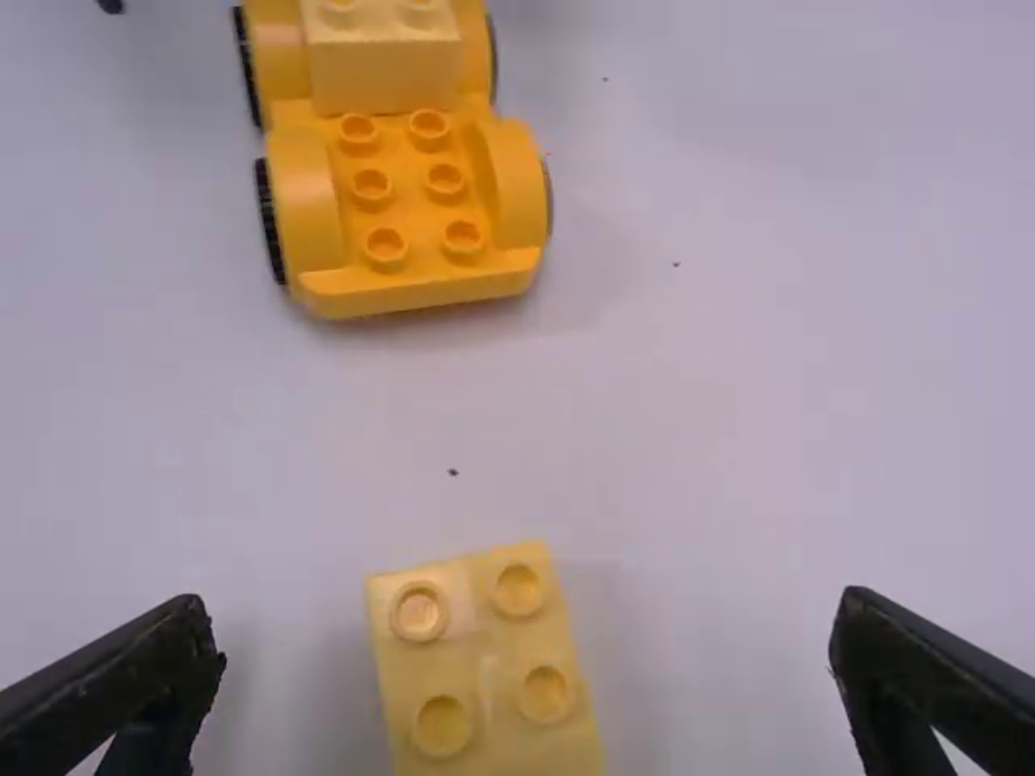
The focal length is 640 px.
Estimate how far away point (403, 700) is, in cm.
9.5
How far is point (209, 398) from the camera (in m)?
0.131
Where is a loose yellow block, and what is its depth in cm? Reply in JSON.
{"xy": [487, 663], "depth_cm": 10.0}
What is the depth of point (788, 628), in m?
0.134
